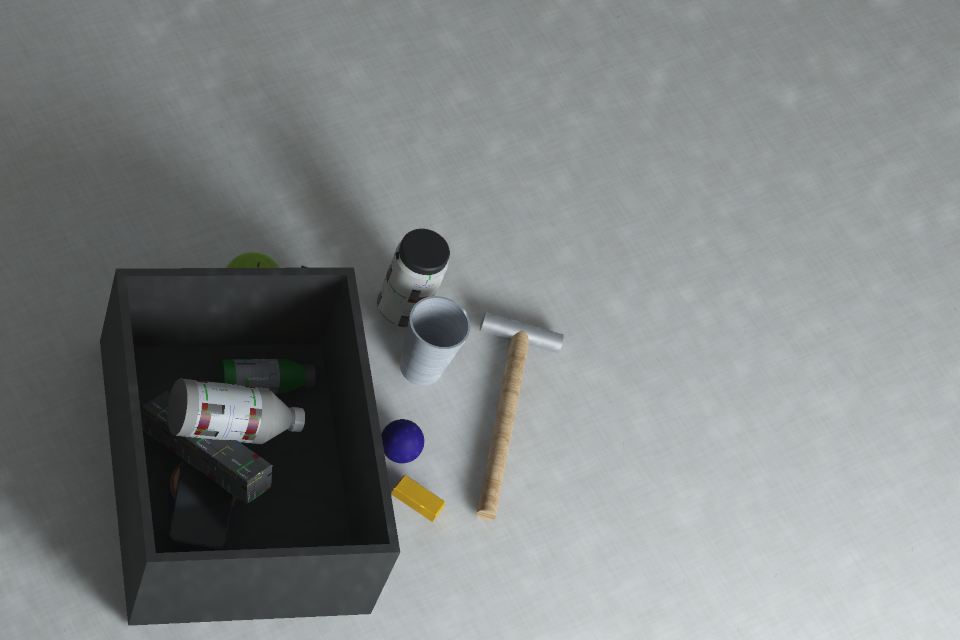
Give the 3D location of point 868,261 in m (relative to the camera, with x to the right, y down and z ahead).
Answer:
(0.559, -0.084, 3.512)

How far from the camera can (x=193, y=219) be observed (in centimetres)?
326.4

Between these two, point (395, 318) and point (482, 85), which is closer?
point (395, 318)

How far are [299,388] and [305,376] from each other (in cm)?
3.7

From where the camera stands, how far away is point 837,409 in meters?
3.357

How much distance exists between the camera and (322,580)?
2.908 m

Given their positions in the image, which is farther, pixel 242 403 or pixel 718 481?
pixel 718 481

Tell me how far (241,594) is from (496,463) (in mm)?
414

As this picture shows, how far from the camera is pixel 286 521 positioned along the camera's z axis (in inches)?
120.15

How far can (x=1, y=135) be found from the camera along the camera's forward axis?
10.696 feet

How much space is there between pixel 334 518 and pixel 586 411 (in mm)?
394

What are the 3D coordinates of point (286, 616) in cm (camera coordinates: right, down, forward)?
(-23.6, 36.2, 298.0)

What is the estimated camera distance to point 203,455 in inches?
117.06

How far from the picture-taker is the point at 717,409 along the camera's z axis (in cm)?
330.8

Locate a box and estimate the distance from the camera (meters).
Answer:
[211, 454], 2.964 meters

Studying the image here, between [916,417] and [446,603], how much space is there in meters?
0.760

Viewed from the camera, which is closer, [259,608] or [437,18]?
[259,608]

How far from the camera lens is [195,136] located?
3.338 meters
